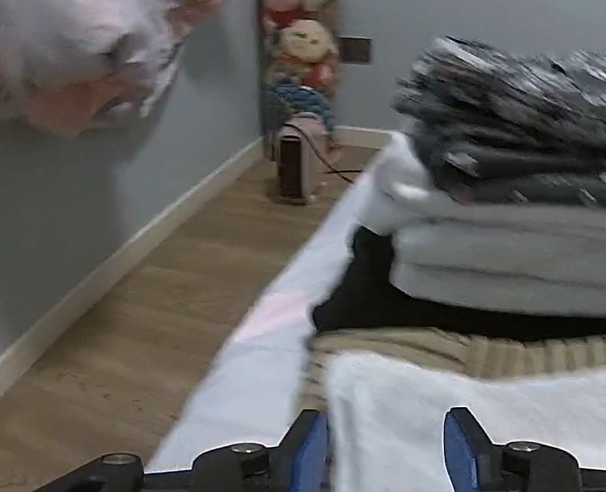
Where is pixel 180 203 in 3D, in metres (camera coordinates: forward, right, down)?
(1.605, -0.347, -0.121)

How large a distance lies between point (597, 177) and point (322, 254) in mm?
295

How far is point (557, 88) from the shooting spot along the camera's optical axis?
0.31 m

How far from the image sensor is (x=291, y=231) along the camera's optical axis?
1.55 meters

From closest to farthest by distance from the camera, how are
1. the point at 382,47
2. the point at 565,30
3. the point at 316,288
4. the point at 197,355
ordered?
the point at 316,288, the point at 197,355, the point at 565,30, the point at 382,47

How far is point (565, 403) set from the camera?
0.24 metres

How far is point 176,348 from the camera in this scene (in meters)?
1.18

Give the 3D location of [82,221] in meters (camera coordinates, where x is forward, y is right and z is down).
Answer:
(1.265, -0.508, -0.061)

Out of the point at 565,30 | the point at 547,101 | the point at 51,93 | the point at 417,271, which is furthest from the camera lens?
the point at 565,30

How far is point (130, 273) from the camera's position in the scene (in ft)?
4.65

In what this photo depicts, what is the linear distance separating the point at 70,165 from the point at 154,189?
1.048 feet

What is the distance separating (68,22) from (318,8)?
1.20 m

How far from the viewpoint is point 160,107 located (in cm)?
145.8

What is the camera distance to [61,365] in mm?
1139

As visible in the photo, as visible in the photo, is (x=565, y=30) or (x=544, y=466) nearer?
(x=544, y=466)

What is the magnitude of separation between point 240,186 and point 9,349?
0.91 meters

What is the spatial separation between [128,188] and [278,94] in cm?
64.6

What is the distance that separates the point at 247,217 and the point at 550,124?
1.35 m

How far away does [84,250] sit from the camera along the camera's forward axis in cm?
128.6

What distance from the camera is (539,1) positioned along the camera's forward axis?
1584 mm

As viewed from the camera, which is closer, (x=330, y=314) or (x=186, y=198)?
(x=330, y=314)

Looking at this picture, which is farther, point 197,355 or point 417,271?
point 197,355

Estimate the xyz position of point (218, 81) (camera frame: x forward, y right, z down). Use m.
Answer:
(1.681, -0.262, -0.493)
